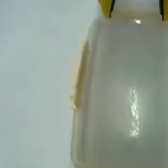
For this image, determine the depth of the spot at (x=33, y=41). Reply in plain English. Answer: Its depth is about 0.213 m.
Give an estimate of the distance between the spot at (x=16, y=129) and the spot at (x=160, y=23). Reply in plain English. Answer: Looks like 0.222 m.
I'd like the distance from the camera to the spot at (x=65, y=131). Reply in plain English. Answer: I'd say 0.144 m.
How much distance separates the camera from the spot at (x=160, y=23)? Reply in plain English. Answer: Roughly 0.169 m from the viewpoint.
